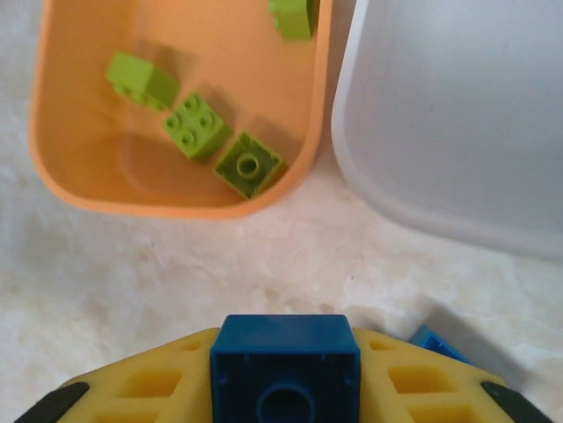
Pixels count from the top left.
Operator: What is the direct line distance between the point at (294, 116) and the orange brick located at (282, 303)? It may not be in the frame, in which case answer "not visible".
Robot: not visible
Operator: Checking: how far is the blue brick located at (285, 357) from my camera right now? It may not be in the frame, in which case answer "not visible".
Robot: 7.0 cm.
